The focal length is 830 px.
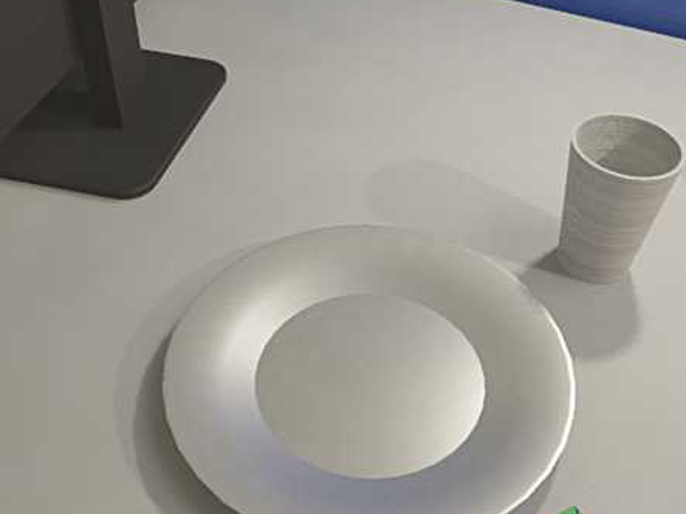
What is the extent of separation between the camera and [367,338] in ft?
1.92

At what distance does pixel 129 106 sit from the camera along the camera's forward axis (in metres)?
0.75

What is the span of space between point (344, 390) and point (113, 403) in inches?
5.84

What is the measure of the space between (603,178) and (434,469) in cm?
22.6

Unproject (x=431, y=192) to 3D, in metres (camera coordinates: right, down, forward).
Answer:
(0.076, -0.055, 0.709)

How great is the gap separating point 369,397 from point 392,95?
37.3 centimetres

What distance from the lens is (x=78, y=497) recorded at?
0.50 meters

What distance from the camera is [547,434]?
1.672 feet

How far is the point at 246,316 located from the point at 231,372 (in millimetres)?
48

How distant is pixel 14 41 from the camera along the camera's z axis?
0.61 metres

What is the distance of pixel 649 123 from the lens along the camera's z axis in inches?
23.45

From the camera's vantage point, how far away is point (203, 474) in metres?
0.48

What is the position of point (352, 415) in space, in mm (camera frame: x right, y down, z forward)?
(6, 102, 536)

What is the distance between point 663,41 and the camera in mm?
918

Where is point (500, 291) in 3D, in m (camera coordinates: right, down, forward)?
(0.115, 0.026, 0.600)

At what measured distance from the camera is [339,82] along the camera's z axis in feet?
2.73
